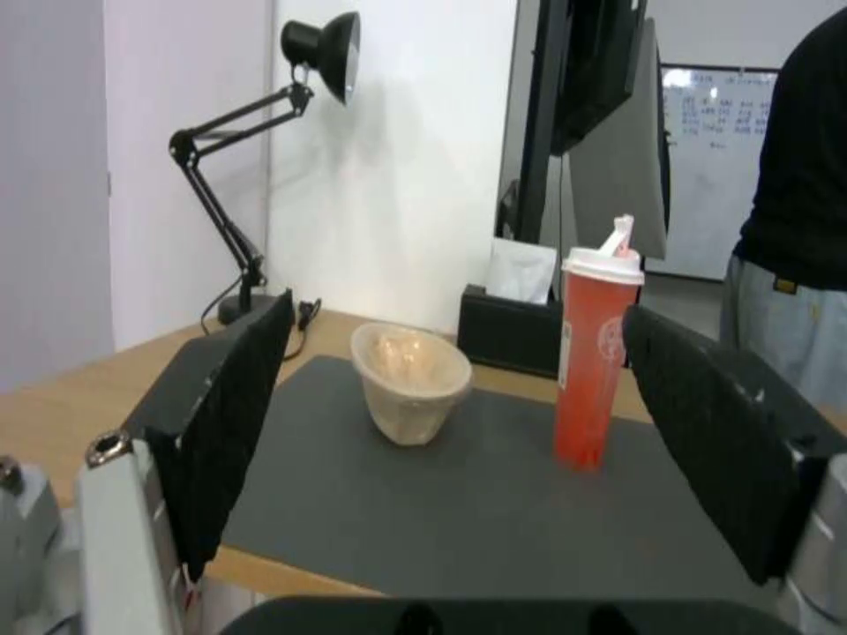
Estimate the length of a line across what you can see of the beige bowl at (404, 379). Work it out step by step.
Actual span: about 14.4 cm
Edge pixels: (351, 340), (448, 412)
Span in pixels = sqrt((448 - 351)^2 + (412 - 340)^2) = 121 px
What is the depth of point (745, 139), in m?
2.458
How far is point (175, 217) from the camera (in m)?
1.020
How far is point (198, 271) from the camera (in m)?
1.027
